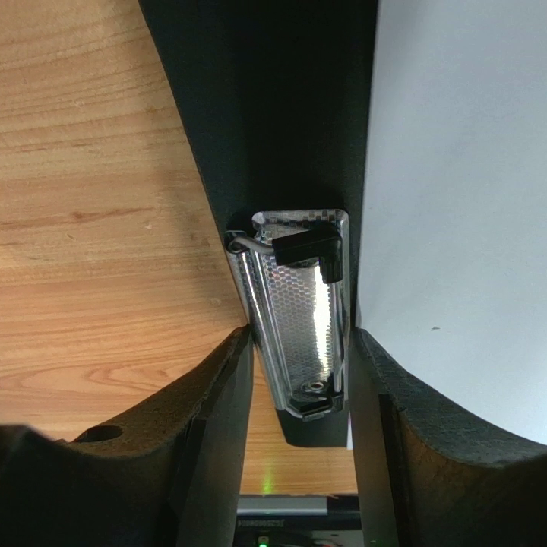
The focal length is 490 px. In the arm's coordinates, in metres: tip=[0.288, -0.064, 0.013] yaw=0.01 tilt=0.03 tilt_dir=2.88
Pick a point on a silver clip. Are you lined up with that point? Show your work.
Silver clip: at (294, 308)
Going straight down, the gripper lands at: (299, 341)
Error right in the picture ≈ -0.002 m
Error up in the picture ≈ 0.021 m
Picture right, in the arm's axes = (cos(yaw), sin(yaw)) = (cos(0.01), sin(0.01)) = (1.000, 0.010)
Picture up, in the arm's axes = (-sin(yaw), cos(yaw)) = (-0.010, 1.000)
Move = error right * picture right + error up * picture up = -0.002 * (1.000, 0.010) + 0.021 * (-0.010, 1.000) = (-0.002, 0.021) m
New position = tip + move = (0.288, -0.064) + (-0.002, 0.021) = (0.286, -0.043) m
Length of the move = sqrt((-0.002)^2 + 0.021^2) = 0.021 m
Lined up (within 0.02 m)? 0.021 >= 0.02, so no
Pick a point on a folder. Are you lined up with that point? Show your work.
Folder: at (289, 115)
Going straight down, the gripper lands at: (299, 341)
Error right in the picture ≈ -0.002 m
Error up in the picture ≈ 0.075 m
Picture right, in the arm's axes = (cos(yaw), sin(yaw)) = (cos(0.01), sin(0.01)) = (1.000, 0.010)
Picture up, in the arm's axes = (-sin(yaw), cos(yaw)) = (-0.010, 1.000)
Move = error right * picture right + error up * picture up = -0.002 * (1.000, 0.010) + 0.075 * (-0.010, 1.000) = (-0.003, 0.075) m
New position = tip + move = (0.288, -0.064) + (-0.003, 0.075) = (0.285, 0.011) m
Length of the move = sqrt((-0.003)^2 + 0.075^2) = 0.075 m
Lined up (within 0.02 m)? 0.075 >= 0.02, so no
